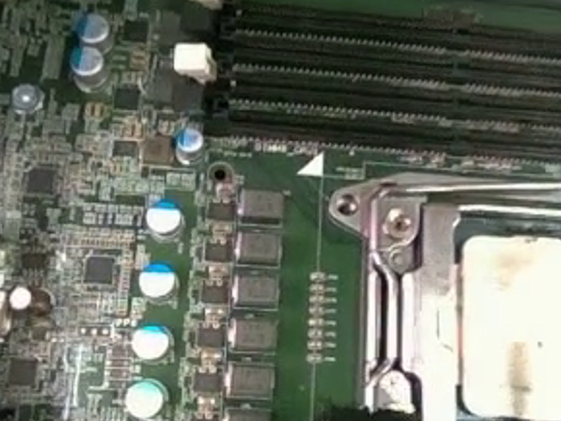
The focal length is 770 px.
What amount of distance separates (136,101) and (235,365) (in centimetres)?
7.2

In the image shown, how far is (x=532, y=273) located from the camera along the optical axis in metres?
0.189

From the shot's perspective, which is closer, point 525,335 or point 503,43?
point 525,335

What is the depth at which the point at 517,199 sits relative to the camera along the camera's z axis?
0.645 ft

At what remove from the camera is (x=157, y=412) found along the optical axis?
0.573ft

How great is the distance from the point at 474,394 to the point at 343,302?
3.8cm

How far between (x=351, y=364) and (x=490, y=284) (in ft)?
0.129

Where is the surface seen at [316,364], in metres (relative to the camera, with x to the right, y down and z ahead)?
(0.009, 0.037, 0.188)

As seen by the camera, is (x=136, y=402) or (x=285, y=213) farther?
(x=285, y=213)

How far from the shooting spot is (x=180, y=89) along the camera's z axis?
181mm

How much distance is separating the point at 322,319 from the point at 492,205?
52 mm

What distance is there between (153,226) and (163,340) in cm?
2.6

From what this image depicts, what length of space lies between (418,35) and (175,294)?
9.4cm

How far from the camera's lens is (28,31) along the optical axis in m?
0.201

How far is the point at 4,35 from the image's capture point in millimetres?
201

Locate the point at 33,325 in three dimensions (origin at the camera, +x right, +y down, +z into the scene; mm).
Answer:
(-57, 27, 185)

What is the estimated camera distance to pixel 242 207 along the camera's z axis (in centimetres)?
18.8

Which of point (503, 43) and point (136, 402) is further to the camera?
point (503, 43)

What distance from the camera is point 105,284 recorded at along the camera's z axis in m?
0.188

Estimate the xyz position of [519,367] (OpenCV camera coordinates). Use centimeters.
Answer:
(5.7, 3.8, 18.4)

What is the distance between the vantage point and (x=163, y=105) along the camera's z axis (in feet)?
0.651
